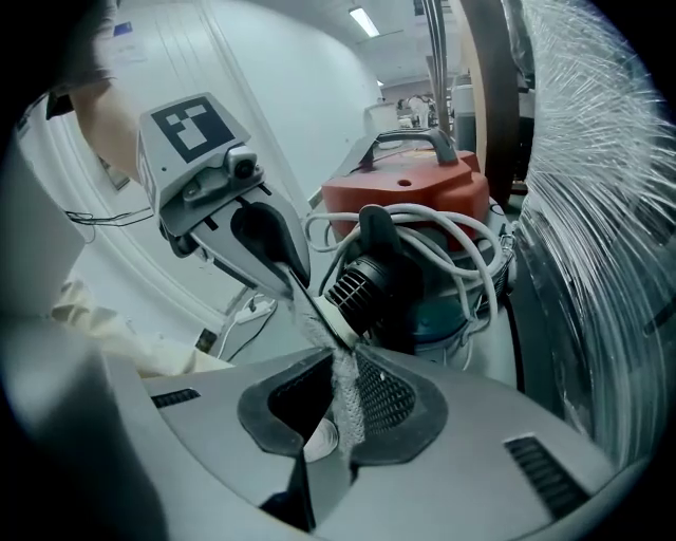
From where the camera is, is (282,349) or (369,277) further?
(282,349)

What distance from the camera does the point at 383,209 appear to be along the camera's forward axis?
10.3 centimetres

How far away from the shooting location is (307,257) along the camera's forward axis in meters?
0.156

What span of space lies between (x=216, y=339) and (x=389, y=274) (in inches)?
39.35

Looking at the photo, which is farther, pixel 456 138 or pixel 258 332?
pixel 456 138

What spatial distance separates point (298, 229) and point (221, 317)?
0.916m

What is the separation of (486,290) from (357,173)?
18.1 centimetres

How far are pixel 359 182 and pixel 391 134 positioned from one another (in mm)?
86

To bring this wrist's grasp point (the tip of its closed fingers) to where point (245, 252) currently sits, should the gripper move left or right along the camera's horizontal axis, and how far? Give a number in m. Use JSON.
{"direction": "left", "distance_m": 0.074}

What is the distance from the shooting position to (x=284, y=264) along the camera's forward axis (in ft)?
0.479

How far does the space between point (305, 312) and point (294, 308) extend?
0.052ft

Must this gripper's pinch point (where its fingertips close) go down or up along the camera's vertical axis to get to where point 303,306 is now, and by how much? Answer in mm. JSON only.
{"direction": "up", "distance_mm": 22}

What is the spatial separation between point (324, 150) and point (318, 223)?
948mm

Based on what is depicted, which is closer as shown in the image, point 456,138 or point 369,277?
point 369,277

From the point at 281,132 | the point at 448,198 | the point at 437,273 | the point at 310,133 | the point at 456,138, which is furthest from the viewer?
the point at 310,133

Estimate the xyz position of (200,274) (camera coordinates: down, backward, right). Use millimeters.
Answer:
(24, -661, -738)

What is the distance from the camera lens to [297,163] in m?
1.120

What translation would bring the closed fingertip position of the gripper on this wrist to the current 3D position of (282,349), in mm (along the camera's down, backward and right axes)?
(238, -420, -214)

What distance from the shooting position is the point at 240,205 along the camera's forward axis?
124 millimetres

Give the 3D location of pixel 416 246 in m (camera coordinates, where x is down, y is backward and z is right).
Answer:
(-0.019, -0.123, 0.060)

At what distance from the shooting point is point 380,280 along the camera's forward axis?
0.415ft

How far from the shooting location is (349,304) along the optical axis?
125 mm

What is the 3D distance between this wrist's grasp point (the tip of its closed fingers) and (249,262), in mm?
92

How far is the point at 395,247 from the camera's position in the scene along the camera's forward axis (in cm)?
12.8

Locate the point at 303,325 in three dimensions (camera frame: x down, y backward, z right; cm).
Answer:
(4.6, -12.3, -3.2)

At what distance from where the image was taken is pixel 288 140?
1003 mm

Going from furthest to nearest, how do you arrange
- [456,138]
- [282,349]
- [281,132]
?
1. [281,132]
2. [456,138]
3. [282,349]
